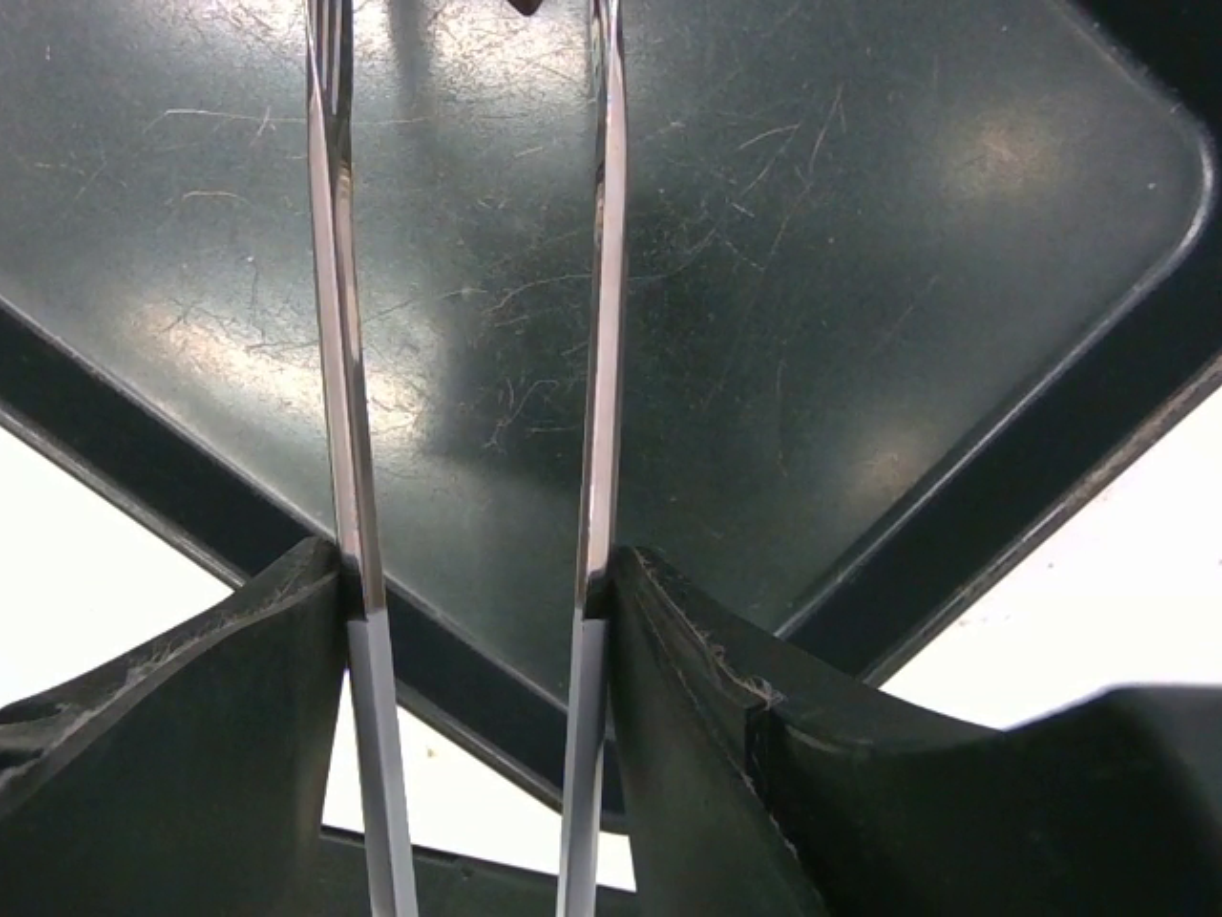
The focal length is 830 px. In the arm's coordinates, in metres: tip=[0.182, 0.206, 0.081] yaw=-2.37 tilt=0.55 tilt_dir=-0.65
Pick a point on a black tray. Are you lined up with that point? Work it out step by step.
Black tray: pixel (970, 190)
Spot straight below the gripper: (504, 434)
Offset right in the picture ≈ 0.108 m
Offset up in the picture ≈ 0.062 m
Picture right, in the arm's axes = (cos(yaw), sin(yaw)) = (cos(-2.37), sin(-2.37)) = (-0.717, -0.697)
Picture up, in the arm's axes = (-sin(yaw), cos(yaw)) = (0.697, -0.717)
Move = offset right * picture right + offset up * picture up = 0.108 * (-0.717, -0.697) + 0.062 * (0.697, -0.717) = (-0.034, -0.120) m
Goal = tip + move = (0.182, 0.206) + (-0.034, -0.120) = (0.148, 0.086) m
Length of the move = sqrt((-0.034)^2 + (-0.120)^2) = 0.125 m
Lined up (within 0.02 m)? 0.125 >= 0.02, so no
